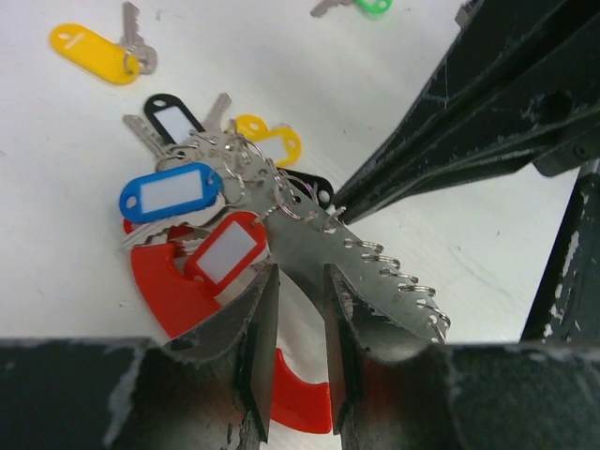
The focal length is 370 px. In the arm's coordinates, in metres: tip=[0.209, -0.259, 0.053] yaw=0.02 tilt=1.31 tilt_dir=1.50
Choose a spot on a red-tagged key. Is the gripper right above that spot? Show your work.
Red-tagged key: pixel (234, 244)
Spot straight below the gripper: (292, 278)
Error right in the image ≈ -0.026 m
Error up in the image ≈ 0.014 m
Image right, in the arm's axes = (cos(yaw), sin(yaw)) = (cos(0.02), sin(0.02)) = (1.000, 0.020)
Image up, in the arm's axes = (-sin(yaw), cos(yaw)) = (-0.020, 1.000)
Move = error right × image right + error up × image up = -0.026 × (1.000, 0.020) + 0.014 × (-0.020, 1.000) = (-0.026, 0.013) m
New position = tip + move = (0.209, -0.259) + (-0.026, 0.013) = (0.183, -0.246) m
Length of the move = √((-0.026)² + 0.013²) = 0.029 m
Lined up (within 0.02 m)? 0.029 ≥ 0.02, so no
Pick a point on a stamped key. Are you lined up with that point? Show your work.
Stamped key: pixel (134, 44)
Spot straight below the gripper: (292, 278)
Error right in the image ≈ -0.089 m
Error up in the image ≈ 0.138 m
Image right, in the arm's axes = (cos(yaw), sin(yaw)) = (cos(0.02), sin(0.02)) = (1.000, 0.020)
Image up, in the arm's axes = (-sin(yaw), cos(yaw)) = (-0.020, 1.000)
Move = error right × image right + error up × image up = -0.089 × (1.000, 0.020) + 0.138 × (-0.020, 1.000) = (-0.092, 0.136) m
New position = tip + move = (0.209, -0.259) + (-0.092, 0.136) = (0.117, -0.123) m
Length of the move = √((-0.092)² + 0.136²) = 0.164 m
Lined up (within 0.02 m)? 0.164 ≥ 0.02, so no
